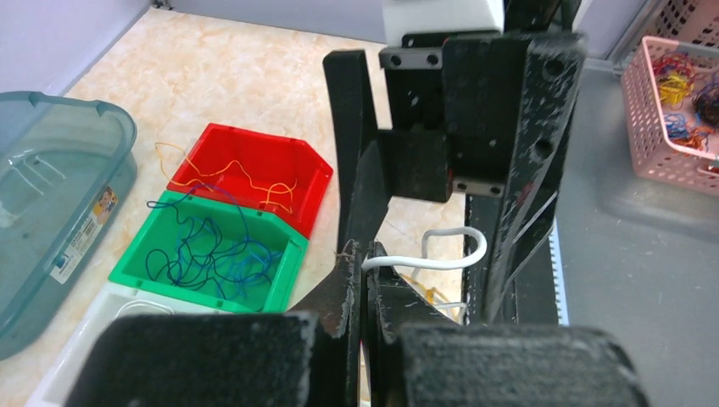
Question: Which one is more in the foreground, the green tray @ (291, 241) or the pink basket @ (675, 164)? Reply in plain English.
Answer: The green tray is the nearer one.

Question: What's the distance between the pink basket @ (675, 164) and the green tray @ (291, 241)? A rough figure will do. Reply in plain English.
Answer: The distance is about 57 cm.

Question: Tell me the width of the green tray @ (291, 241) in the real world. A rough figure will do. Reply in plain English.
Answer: Just about 12 cm.

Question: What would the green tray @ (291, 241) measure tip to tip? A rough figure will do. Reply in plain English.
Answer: It's about 18 cm long.

